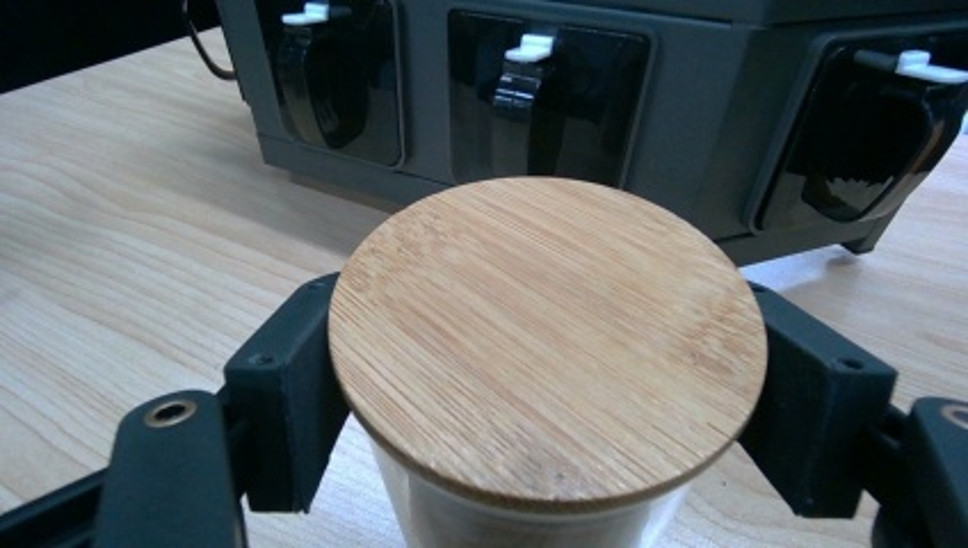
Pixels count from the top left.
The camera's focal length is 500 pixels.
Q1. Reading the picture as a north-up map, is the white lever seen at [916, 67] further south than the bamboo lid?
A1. no

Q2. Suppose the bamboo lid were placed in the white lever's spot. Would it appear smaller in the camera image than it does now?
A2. yes

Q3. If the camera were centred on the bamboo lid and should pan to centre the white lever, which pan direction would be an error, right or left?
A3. left

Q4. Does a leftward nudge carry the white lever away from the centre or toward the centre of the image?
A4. toward the centre

